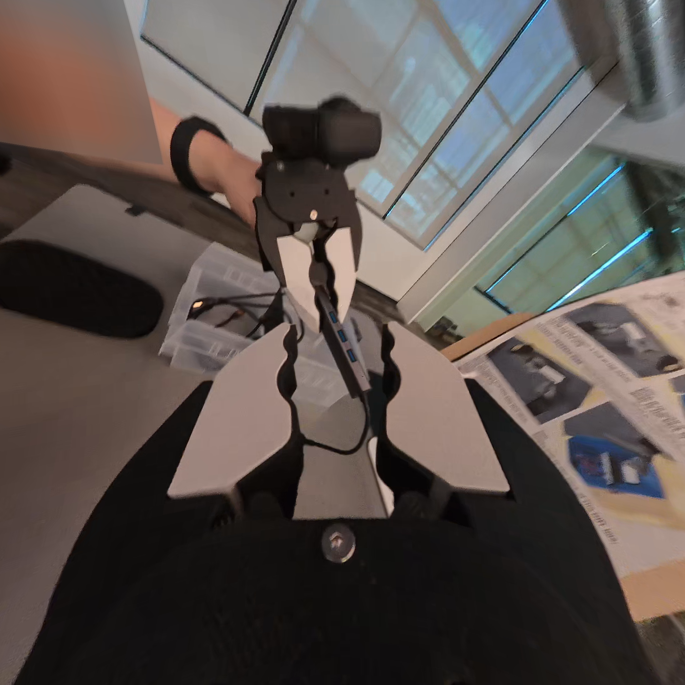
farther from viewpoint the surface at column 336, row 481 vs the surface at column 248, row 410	surface at column 336, row 481
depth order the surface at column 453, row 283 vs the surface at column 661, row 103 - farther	surface at column 453, row 283
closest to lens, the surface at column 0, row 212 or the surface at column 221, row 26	surface at column 0, row 212
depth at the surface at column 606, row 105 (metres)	2.5
